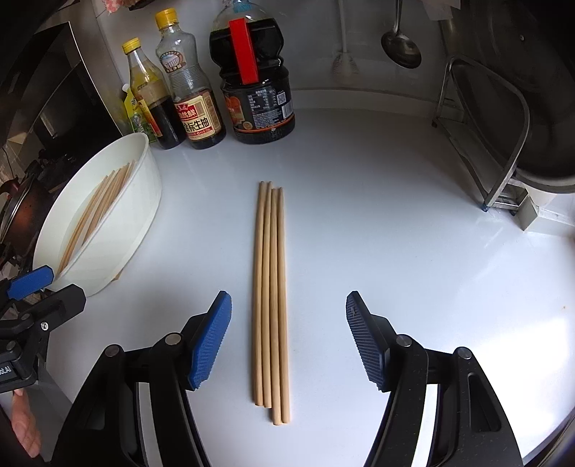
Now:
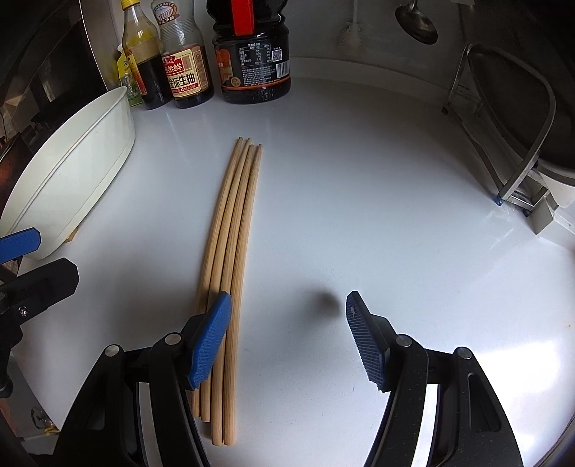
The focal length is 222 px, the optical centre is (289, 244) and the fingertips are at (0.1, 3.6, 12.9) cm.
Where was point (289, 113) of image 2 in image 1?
[299, 151]
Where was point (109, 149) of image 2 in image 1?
[145, 198]
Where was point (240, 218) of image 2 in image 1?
[277, 253]
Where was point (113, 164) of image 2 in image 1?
[149, 210]
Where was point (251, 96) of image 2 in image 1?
[263, 137]
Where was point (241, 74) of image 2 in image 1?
[252, 118]
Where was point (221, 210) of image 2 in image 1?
[260, 248]
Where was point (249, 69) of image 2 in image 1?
[259, 114]
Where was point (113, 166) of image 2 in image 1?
[150, 211]
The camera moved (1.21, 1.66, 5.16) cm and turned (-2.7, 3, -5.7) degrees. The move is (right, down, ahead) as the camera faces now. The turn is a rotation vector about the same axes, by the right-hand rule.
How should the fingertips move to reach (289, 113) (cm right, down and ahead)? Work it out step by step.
Same point in image 1: (299, 151)
Lens distortion: too large to triangulate
Depth by eye ≈ 23.5 cm
Right of the camera ≈ 0.0 cm
Down from the camera ≈ -15.9 cm
From the fingertips = (right, down, depth) - fingertips = (0.0, -15.9, 23.5) - (0.1, 3.6, 12.9) = (-0.1, -19.5, 10.6) cm
Would the fingertips close on that exact spot? no
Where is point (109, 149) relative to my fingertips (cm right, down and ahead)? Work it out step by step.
Same point in image 1: (145, 198)
Lens distortion: too large to triangulate
Depth by eye ≈ 16.2 cm
Right of the camera ≈ -19.3 cm
Down from the camera ≈ -10.2 cm
From the fingertips = (right, down, depth) - fingertips = (-19.3, -10.2, 16.2) - (0.1, 3.6, 12.9) = (-19.4, -13.8, 3.3) cm
Would the fingertips close on that exact spot? no
